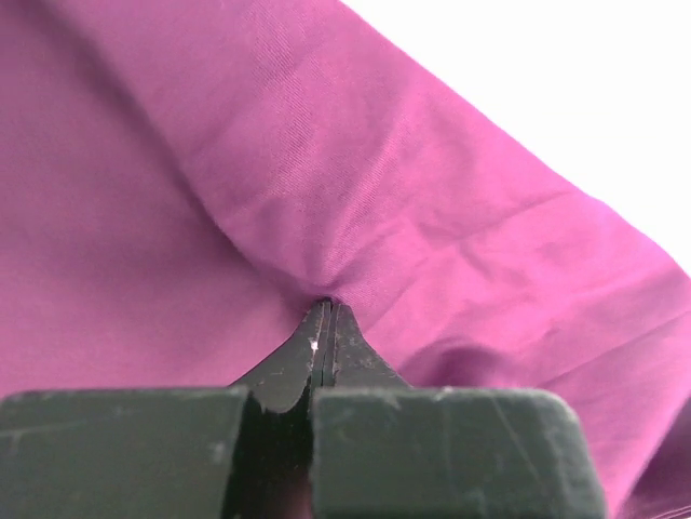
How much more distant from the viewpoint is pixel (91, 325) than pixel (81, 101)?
21 mm
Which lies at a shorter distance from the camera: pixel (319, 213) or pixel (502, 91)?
Pixel (319, 213)
